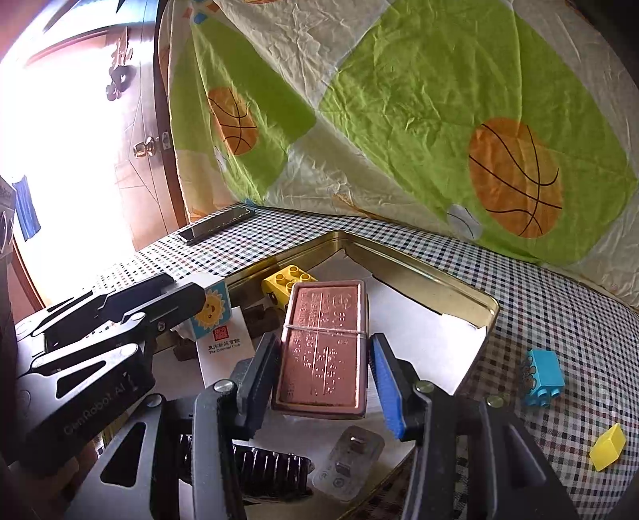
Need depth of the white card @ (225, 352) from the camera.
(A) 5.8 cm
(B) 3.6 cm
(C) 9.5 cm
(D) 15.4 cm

D

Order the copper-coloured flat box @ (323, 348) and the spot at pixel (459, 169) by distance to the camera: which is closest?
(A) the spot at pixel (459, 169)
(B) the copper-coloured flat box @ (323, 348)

B

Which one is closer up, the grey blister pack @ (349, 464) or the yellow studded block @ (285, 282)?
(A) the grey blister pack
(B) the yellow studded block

A

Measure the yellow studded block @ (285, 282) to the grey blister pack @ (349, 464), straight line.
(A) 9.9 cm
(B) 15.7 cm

B

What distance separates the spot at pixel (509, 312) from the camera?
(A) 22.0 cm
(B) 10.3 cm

A

